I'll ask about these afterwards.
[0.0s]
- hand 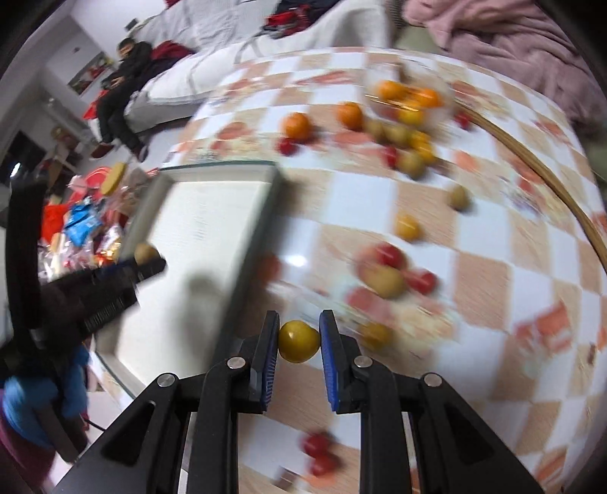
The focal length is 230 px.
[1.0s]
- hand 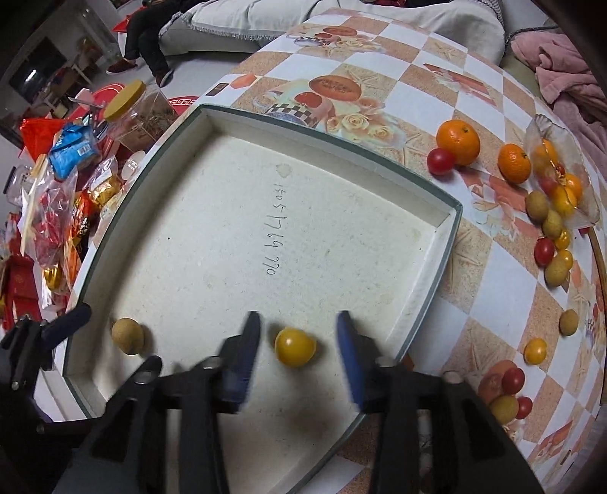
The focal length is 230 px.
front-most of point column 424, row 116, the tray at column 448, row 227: the tray at column 448, row 227
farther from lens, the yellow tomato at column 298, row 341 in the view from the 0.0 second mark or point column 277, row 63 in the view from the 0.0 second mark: point column 277, row 63 in the view from the 0.0 second mark
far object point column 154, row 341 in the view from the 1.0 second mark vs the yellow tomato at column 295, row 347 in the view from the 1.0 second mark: point column 154, row 341 in the view from the 1.0 second mark
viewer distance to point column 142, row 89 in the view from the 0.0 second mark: 39.0 inches
